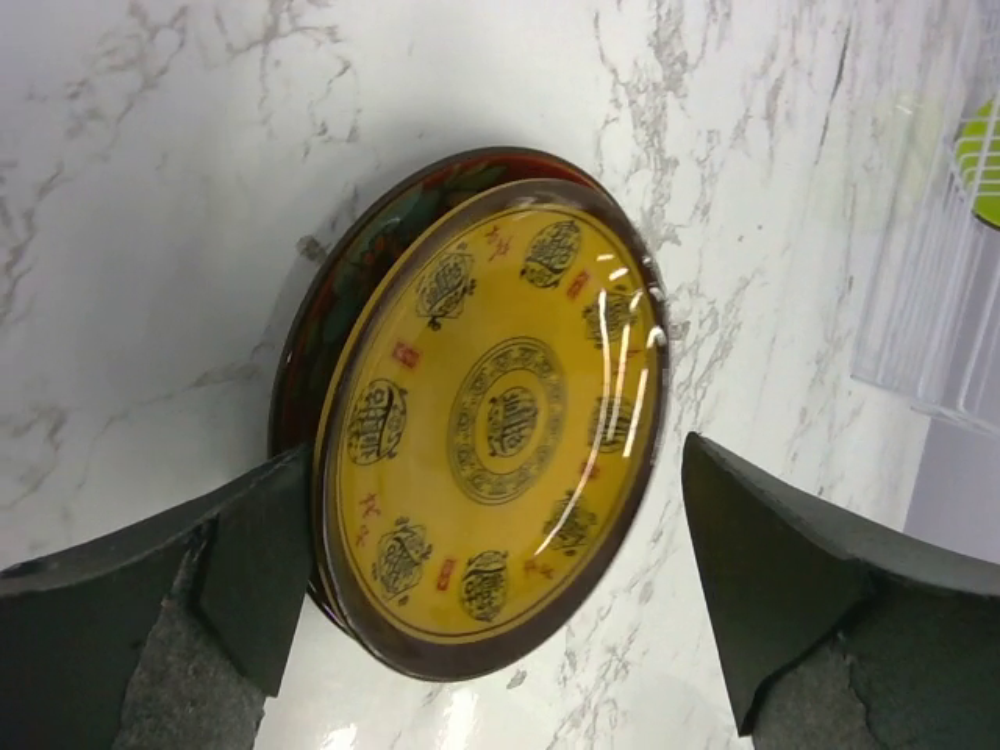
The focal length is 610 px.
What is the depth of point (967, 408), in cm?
76.3
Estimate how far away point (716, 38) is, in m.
0.268
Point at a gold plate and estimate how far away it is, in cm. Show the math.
Position in the image: (494, 407)
Edge pixels: (427, 677), (551, 180)
Size in pixels = sqrt((551 - 427)**2 + (677 - 180)**2) = 512 px
Physical size ~ 14.1 cm
Distance from the camera = focal length * physical size / size in pixels = 610 * 14.1 / 512 = 16.8 cm
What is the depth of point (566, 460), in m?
0.216
